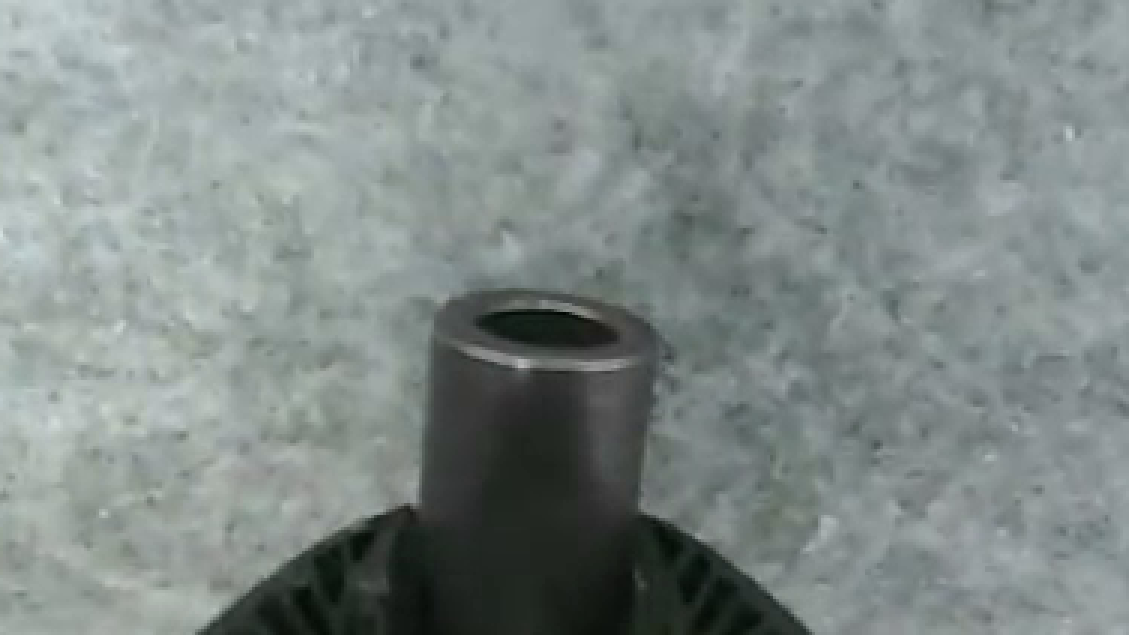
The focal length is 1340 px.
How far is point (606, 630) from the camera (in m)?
0.119
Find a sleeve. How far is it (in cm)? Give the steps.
Location: (540, 471)
Opposite edges: (415, 509), (638, 527)
Apparent size = sqrt((638 - 415)**2 + (527 - 509)**2) = 224 px
Real size ~ 2.0 cm
Depth = focal length * real size / apparent size = 1340 * 2.0 / 224 = 12.0 cm
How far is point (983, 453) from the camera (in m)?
0.143
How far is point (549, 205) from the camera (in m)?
0.137
